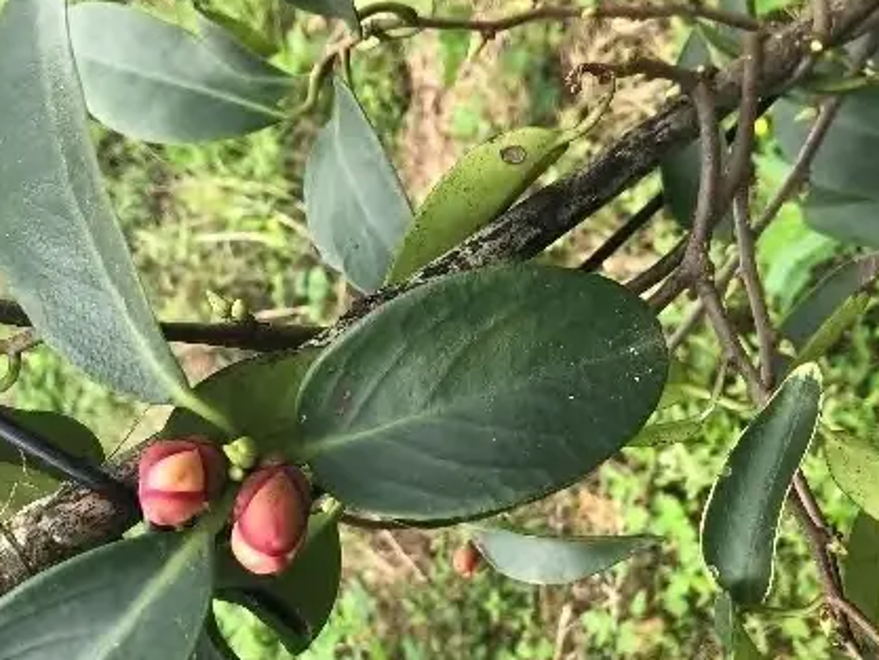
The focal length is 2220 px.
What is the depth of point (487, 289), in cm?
40.4
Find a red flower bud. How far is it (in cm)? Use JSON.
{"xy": [270, 519], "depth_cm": 40.2}
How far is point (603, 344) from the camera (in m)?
0.409
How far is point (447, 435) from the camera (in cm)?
41.2
